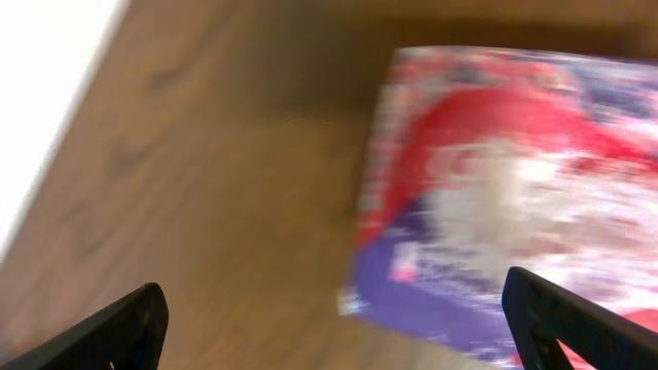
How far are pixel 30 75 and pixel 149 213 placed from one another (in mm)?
142

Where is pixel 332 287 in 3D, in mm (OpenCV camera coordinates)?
(4, 65, 210)

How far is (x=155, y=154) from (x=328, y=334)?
191mm

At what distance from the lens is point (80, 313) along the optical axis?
31.2cm

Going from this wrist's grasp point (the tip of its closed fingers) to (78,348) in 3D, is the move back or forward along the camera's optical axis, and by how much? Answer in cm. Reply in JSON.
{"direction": "back", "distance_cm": 3.1}

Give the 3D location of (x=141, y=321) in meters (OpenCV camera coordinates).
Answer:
(-0.046, 0.035, 0.083)

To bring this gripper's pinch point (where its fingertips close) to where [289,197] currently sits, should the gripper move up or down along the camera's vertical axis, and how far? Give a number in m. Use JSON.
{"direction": "up", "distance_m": 0.026}

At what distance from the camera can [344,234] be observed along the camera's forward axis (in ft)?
0.68

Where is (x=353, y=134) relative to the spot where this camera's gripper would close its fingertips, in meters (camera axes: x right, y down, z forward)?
(0.017, -0.065, 0.107)

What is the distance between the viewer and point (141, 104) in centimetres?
27.2

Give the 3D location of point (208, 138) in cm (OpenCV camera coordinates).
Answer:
(-8.7, -3.4, 24.6)

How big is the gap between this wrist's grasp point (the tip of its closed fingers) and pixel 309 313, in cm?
13.2

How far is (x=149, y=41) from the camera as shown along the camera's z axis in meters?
0.27

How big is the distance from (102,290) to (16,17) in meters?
0.22

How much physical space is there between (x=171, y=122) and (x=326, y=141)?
0.13 m

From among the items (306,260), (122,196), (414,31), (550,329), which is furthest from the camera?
(122,196)

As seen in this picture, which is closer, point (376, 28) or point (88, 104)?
point (376, 28)

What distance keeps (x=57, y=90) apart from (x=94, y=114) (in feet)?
0.10

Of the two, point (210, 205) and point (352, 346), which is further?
point (210, 205)

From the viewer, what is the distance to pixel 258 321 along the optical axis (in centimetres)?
23.3

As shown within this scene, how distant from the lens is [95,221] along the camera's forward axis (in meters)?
0.30

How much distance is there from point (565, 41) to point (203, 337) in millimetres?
295

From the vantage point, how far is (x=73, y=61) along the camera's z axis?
0.28 metres

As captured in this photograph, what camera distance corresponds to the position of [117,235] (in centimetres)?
28.8

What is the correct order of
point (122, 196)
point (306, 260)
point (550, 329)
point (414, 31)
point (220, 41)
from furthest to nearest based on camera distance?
point (122, 196) > point (220, 41) > point (306, 260) > point (414, 31) > point (550, 329)

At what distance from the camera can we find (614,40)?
5.96 inches

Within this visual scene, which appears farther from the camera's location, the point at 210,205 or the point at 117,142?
the point at 117,142
